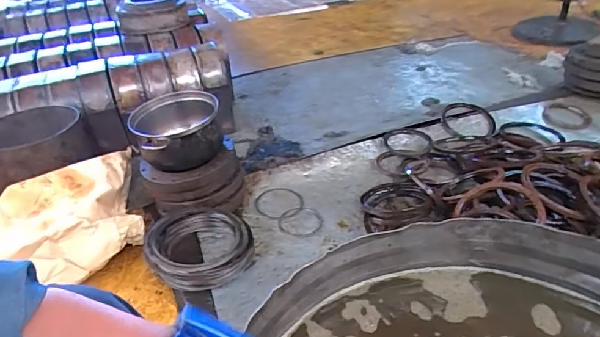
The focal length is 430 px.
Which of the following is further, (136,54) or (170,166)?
(136,54)

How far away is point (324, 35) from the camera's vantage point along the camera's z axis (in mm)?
2605

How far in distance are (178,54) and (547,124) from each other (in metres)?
1.34

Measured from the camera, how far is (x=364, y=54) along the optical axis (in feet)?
7.49

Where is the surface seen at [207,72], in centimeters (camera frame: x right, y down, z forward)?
(-30.4, -31.6, 141.6)

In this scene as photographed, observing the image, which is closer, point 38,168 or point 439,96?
point 38,168

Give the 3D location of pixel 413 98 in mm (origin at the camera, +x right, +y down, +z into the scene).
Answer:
(463, -286, 1761)

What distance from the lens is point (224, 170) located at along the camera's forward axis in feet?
3.42

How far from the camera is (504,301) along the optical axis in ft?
1.94

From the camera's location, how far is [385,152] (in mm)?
1326

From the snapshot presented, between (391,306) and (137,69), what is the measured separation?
3.810 ft

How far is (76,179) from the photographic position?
1027mm

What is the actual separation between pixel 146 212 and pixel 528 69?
6.523ft

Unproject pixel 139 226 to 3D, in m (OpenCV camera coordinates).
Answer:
(-0.381, 0.139, 1.025)

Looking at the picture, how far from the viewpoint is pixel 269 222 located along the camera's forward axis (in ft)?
3.59

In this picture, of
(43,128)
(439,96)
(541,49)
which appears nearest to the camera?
(43,128)

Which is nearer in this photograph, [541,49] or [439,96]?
[439,96]

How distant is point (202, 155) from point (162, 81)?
45.8 cm

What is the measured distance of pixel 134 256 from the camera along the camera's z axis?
102.9 centimetres

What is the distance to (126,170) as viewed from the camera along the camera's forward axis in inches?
44.01

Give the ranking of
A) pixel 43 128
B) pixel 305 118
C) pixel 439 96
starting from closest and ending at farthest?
pixel 43 128 → pixel 305 118 → pixel 439 96

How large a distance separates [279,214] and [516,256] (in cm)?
64.4

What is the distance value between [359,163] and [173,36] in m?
0.91
